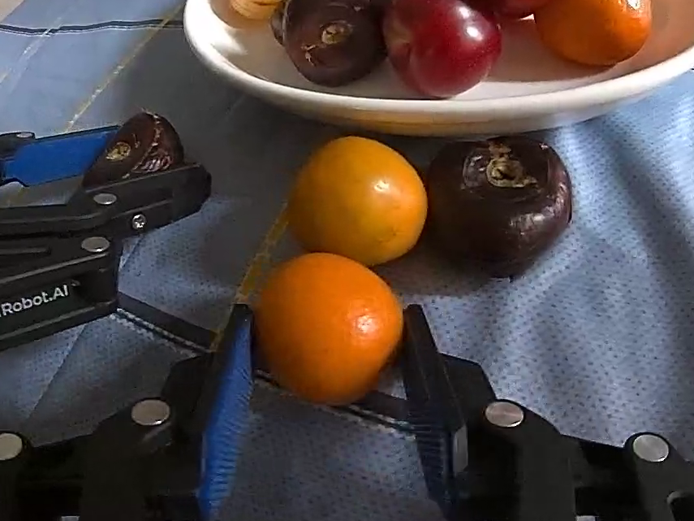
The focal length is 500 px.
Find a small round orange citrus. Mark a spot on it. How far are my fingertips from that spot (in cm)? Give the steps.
Where the fingertips would meet: at (333, 330), depth ≈ 12.9 cm
Small round orange citrus: at (327, 326), depth ≈ 10.6 cm
Ahead = object depth − fingertip depth = 10.6 − 12.9 = -2.3 cm
Right of the fingertips ≈ -0.2 cm
Down from the fingertips ≈ -0.8 cm
Distance = √(ahead² + right² + down²) = √((-2.3)² + (-0.2)² + (-0.8)²) = 2.4 cm
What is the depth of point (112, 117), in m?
0.241
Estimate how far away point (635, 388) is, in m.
0.102
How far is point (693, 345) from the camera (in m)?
0.103
